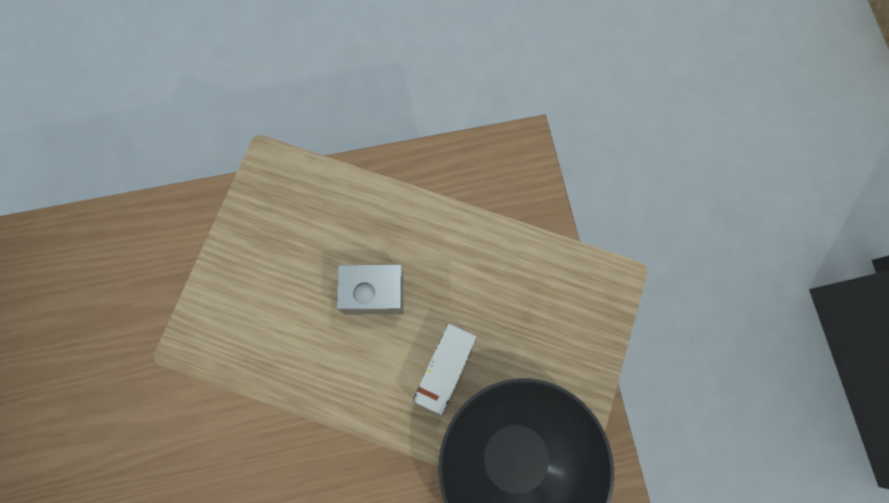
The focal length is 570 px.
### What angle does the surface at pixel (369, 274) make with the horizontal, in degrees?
0

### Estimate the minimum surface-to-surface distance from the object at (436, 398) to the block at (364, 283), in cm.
5.9

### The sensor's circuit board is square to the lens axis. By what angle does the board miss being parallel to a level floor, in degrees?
13

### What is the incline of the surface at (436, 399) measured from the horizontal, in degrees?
0

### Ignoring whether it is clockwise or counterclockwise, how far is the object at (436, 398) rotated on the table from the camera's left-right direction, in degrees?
65

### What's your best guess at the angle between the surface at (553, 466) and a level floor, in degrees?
32

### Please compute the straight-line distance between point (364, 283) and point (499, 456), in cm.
27.4

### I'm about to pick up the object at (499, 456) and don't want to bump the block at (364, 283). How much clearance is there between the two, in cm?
13.4

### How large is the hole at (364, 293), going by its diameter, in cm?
2.7

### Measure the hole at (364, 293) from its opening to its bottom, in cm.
1.3

